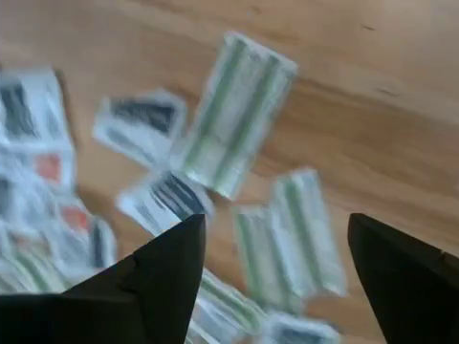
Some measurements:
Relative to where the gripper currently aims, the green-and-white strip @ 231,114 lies 2.3 cm left and 2.5 cm up.
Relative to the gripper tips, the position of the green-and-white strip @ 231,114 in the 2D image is higher.
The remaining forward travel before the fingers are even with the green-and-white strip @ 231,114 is 7.9 cm.
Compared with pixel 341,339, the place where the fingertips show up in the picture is higher.
